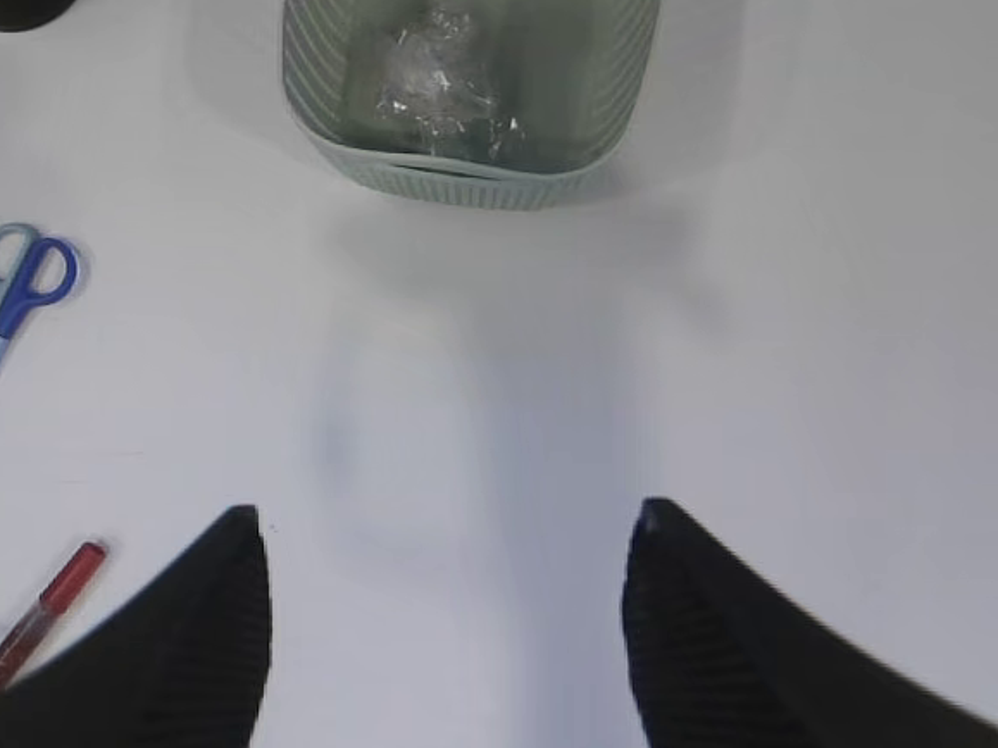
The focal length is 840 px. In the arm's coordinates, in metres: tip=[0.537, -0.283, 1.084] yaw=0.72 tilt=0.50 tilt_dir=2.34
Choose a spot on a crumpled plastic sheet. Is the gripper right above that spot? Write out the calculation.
Crumpled plastic sheet: at (443, 85)
Spot straight below the gripper: (446, 441)
Gap right in the image ≈ 0.000 m
Gap up in the image ≈ 0.171 m
Image right, in the arm's axes = (cos(yaw), sin(yaw)) = (cos(0.72), sin(0.72)) = (0.752, 0.659)
Image up, in the arm's axes = (-sin(yaw), cos(yaw)) = (-0.659, 0.752)
Move = gap right × image right + gap up × image up = 0.000 × (0.752, 0.659) + 0.171 × (-0.659, 0.752) = (-0.113, 0.129) m
Target = tip + move = (0.537, -0.283) + (-0.113, 0.129) = (0.424, -0.154) m
Distance to move = √((-0.113)² + 0.129²) = 0.171 m
Lined up (within 0.02 m)? 0.171 ≥ 0.02, so no
